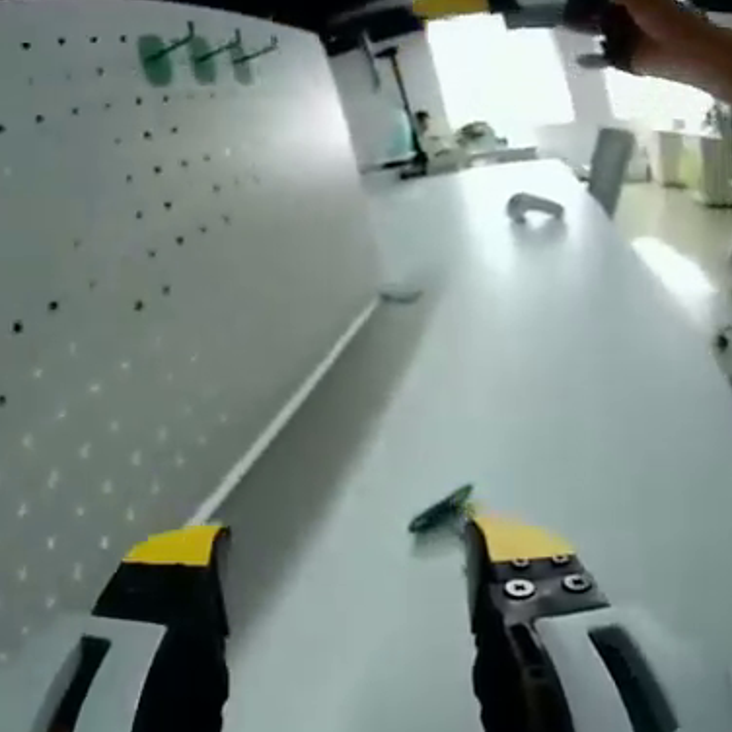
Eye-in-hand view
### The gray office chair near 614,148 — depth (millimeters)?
Roughly 817 millimeters from the viewpoint.

